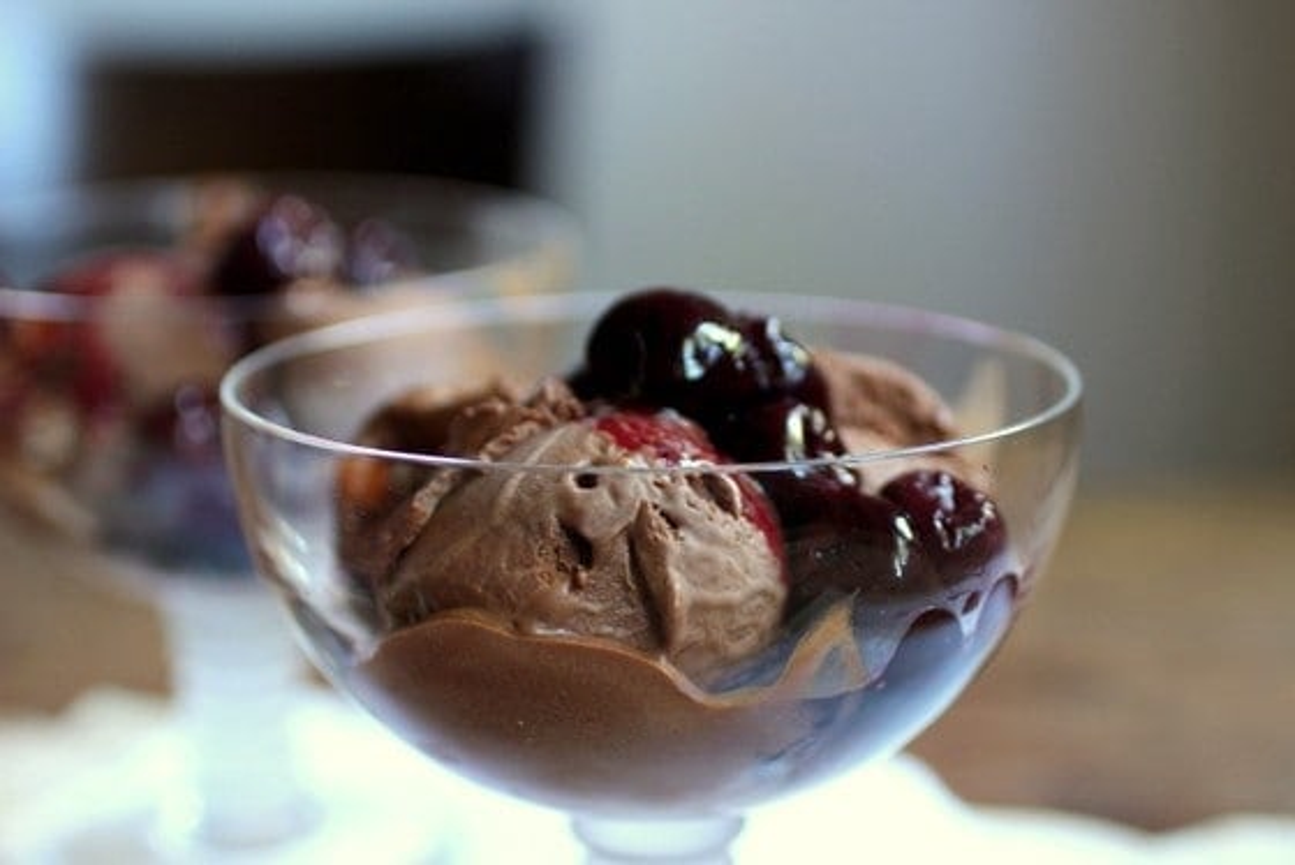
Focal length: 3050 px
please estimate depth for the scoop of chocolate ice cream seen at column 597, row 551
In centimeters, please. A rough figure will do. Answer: ~32 centimeters.
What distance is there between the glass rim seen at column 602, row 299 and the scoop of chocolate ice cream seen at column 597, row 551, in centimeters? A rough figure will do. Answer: ~10 centimeters.
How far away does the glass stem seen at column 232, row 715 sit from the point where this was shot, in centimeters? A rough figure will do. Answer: ~45 centimeters.
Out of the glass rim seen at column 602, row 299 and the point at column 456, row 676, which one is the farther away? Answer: The glass rim seen at column 602, row 299.
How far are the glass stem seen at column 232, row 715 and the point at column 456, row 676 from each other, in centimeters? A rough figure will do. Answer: ~13 centimeters.
